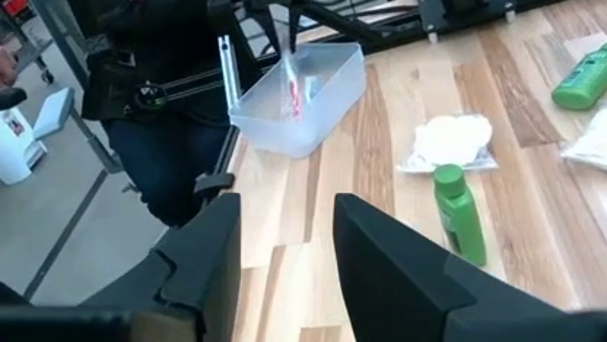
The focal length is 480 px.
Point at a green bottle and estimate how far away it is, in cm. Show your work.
Pixel: (581, 89)
Edges: (577, 64), (605, 90)
Apparent size = sqrt((605 - 577)**2 + (90 - 64)**2) = 38 px
True size ~ 4.0 cm
Depth = focal length * true size / apparent size = 480 * 4.0 / 38 = 50.5 cm
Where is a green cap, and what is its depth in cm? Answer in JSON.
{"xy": [448, 173], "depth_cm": 37.5}
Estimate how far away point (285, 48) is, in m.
0.667
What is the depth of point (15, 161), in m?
3.017
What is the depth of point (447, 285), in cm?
6.4
